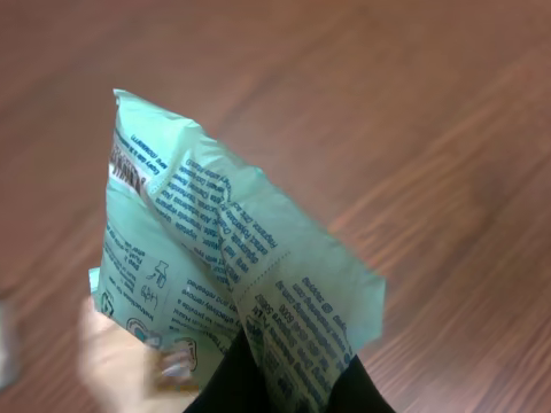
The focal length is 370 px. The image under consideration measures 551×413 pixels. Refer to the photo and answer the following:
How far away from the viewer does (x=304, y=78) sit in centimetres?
29.0

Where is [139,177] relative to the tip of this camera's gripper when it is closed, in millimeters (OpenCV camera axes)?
(-40, -42, 7)

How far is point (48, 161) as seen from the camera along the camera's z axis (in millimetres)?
266

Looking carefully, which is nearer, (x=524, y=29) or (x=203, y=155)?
(x=203, y=155)

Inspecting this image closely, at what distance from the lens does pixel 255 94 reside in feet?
0.934

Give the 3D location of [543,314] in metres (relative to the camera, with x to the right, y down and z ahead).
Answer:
(0.208, 0.084, 0.277)

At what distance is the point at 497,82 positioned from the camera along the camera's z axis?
0.997 ft

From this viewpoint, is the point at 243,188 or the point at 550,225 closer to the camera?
the point at 243,188

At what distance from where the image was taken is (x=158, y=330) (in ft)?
0.338

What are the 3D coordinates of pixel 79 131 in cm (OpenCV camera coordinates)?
(-13.9, -5.4, 27.0)

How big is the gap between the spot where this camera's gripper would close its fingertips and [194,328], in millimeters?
26

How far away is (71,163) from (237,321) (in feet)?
0.739

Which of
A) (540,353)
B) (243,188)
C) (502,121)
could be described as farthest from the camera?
(502,121)

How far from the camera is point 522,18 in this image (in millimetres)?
315

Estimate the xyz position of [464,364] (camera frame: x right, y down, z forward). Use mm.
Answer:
(140, 117, 267)

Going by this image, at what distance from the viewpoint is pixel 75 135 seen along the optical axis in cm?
27.0

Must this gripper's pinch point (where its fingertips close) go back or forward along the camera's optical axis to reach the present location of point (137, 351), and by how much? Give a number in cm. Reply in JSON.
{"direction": "forward", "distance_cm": 15.6}

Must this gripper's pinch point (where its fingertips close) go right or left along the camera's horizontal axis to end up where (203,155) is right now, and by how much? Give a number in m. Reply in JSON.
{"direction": "left", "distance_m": 0.022}

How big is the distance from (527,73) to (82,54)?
359 mm

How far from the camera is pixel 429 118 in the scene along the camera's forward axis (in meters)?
0.294

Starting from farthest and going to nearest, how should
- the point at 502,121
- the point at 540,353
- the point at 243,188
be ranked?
the point at 502,121 > the point at 540,353 > the point at 243,188

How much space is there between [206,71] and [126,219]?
0.686 ft

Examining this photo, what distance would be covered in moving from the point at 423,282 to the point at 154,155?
0.770 ft

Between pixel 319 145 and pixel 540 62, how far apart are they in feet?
0.697

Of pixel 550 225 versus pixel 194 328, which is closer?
pixel 194 328

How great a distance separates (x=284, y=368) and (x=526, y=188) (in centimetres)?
30.4

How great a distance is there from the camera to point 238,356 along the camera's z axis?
0.238ft
